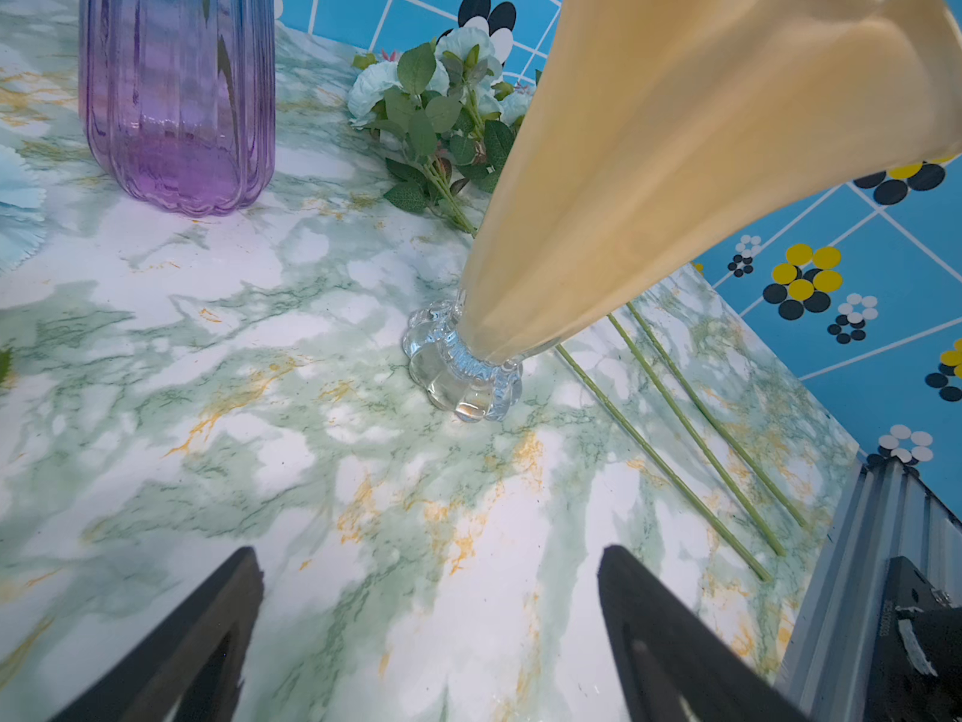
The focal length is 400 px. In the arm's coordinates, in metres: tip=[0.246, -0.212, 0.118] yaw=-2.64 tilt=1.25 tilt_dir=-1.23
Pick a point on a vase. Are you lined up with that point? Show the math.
Vase: at (177, 61)
Where the gripper would land, going straight down: (314, 639)
Offset right in the image ≈ -0.135 m
Offset up in the image ≈ 0.218 m
Image right, in the arm's axes = (cos(yaw), sin(yaw)) = (cos(-2.64), sin(-2.64)) = (-0.877, -0.481)
Image up, in the arm's axes = (-sin(yaw), cos(yaw)) = (0.481, -0.877)
Move = offset right · image right + offset up · image up = -0.135 · (-0.877, -0.481) + 0.218 · (0.481, -0.877) = (0.223, -0.126) m
Target = tip + move = (0.246, -0.212) + (0.223, -0.126) = (0.469, -0.338) m
Length of the move = √(0.223² + (-0.126)²) = 0.256 m
Lined up (within 0.02 m)? 0.256 ≥ 0.02, so no
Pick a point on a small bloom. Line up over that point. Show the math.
Small bloom: at (12, 231)
Where the gripper would land, going straight down: (314, 639)
Offset right in the image ≈ -0.178 m
Offset up in the image ≈ 0.141 m
Image right, in the arm's axes = (cos(yaw), sin(yaw)) = (cos(-2.64), sin(-2.64)) = (-0.877, -0.481)
Image up, in the arm's axes = (-sin(yaw), cos(yaw)) = (0.481, -0.877)
Move = offset right · image right + offset up · image up = -0.178 · (-0.877, -0.481) + 0.141 · (0.481, -0.877) = (0.224, -0.038) m
Target = tip + move = (0.246, -0.212) + (0.224, -0.038) = (0.470, -0.250) m
Length of the move = √(0.224² + (-0.038)²) = 0.227 m
Lined up to begin with (within 0.02 m)? 0.227 ≥ 0.02, so no
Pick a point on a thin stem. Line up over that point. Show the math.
Thin stem: at (682, 379)
Where the gripper would land, going straight down: (314, 639)
Offset right in the image ≈ 0.333 m
Offset up in the image ≈ 0.221 m
Image right, in the arm's axes = (cos(yaw), sin(yaw)) = (cos(-2.64), sin(-2.64)) = (-0.877, -0.481)
Image up, in the arm's axes = (-sin(yaw), cos(yaw)) = (0.481, -0.877)
Move = offset right · image right + offset up · image up = 0.333 · (-0.877, -0.481) + 0.221 · (0.481, -0.877) = (-0.186, -0.354) m
Target = tip + move = (0.246, -0.212) + (-0.186, -0.354) = (0.060, -0.566) m
Length of the move = √((-0.186)² + (-0.354)²) = 0.400 m
Lined up to begin with (within 0.02 m)? 0.400 ≥ 0.02, so no
